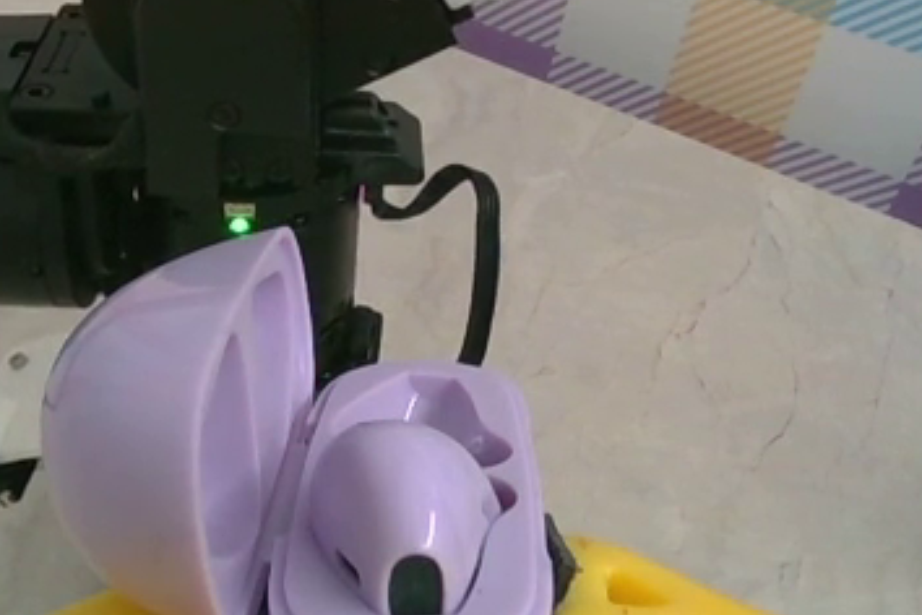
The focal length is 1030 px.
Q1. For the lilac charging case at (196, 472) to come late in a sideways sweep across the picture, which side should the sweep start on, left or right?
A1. right

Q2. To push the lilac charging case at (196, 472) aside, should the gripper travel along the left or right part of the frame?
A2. left

